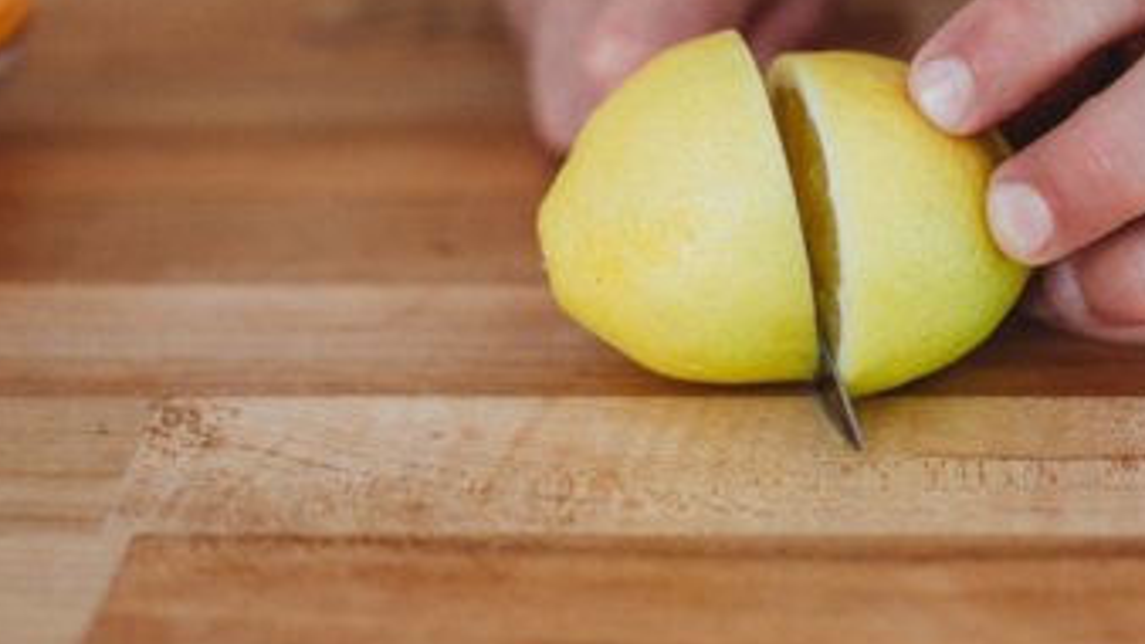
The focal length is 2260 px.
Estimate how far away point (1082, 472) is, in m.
0.398
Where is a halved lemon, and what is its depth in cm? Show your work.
Location: (777, 222)
Endpoints: (547, 194), (1024, 269)
Size in pixels = sqrt((1024 - 547)^2 + (269 - 194)^2) = 483 px
Actual size ≈ 8.7 cm
Depth = focal length * actual size / size in pixels = 2260 * 8.7 / 483 = 40.7 cm
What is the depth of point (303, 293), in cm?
46.0
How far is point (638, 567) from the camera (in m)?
0.375
